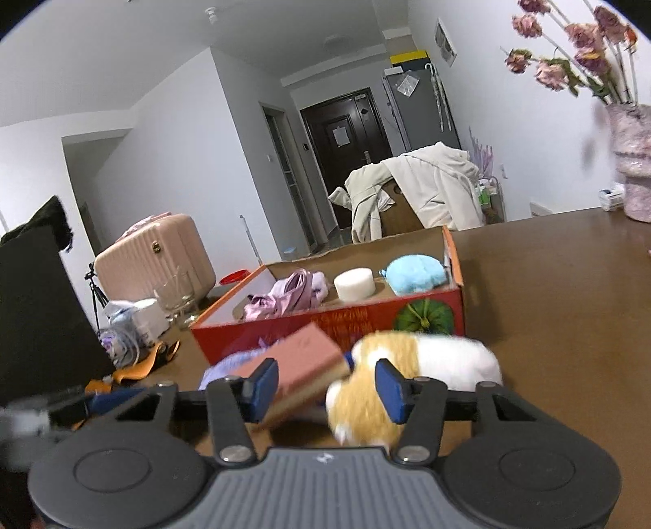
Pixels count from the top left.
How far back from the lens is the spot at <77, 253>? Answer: about 2.06 m
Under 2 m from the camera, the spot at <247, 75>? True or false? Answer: false
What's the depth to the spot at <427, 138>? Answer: about 2.57 m
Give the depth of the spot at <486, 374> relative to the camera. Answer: about 0.18 m
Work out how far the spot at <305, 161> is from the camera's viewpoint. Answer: about 4.21 m
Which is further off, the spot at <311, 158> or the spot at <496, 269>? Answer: the spot at <311, 158>
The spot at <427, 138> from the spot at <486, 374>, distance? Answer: about 2.99 m
